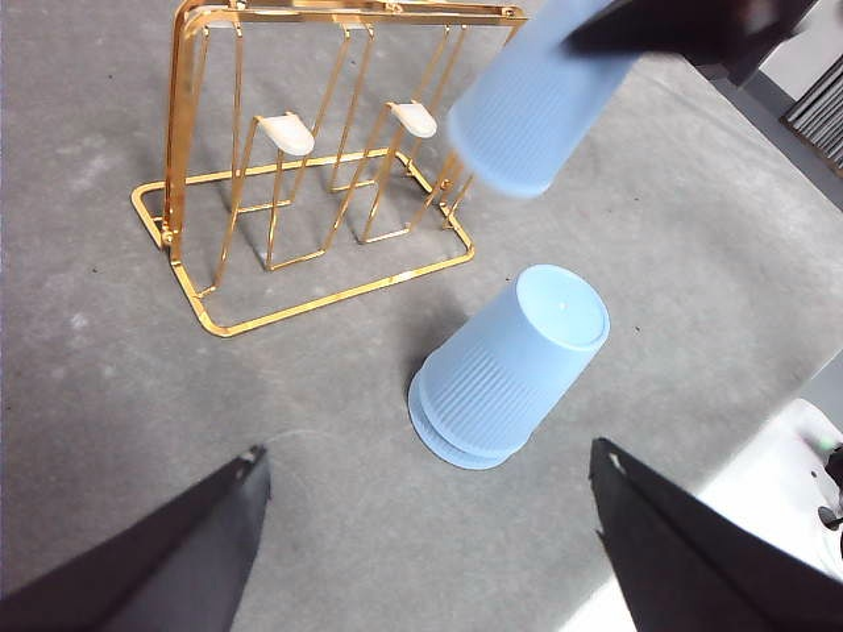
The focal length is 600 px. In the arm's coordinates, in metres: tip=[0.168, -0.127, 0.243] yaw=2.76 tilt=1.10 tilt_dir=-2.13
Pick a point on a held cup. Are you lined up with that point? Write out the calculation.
Held cup: pixel (532, 112)
Where the gripper would land if lowered vertically: below the image
Error right in the image ≈ 0.057 m
Error up in the image ≈ 0.199 m
Image right, in the arm's axes = (cos(yaw), sin(yaw)) = (cos(2.76), sin(2.76)) = (-0.928, 0.372)
Image up, in the arm's axes = (-sin(yaw), cos(yaw)) = (-0.372, -0.928)
Move = error right × image right + error up × image up = 0.057 × (-0.928, 0.372) + 0.199 × (-0.372, -0.928) = (-0.127, -0.163) m
Goal = tip + move = (0.168, -0.127) + (-0.127, -0.163) = (0.041, -0.290) m
Length of the move = √((-0.127)² + (-0.163)²) = 0.207 m
Lined up (within 0.02 m)? 0.207 ≥ 0.02, so no
